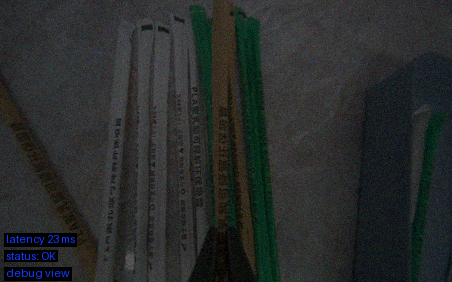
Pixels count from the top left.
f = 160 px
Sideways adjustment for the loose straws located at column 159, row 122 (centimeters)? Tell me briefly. Approximately 5.0 cm to the left.
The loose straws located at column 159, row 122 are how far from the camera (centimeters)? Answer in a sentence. I'd say 12.4 cm.
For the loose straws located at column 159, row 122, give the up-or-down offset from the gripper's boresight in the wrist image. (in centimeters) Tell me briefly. Looks like 4.5 cm up.
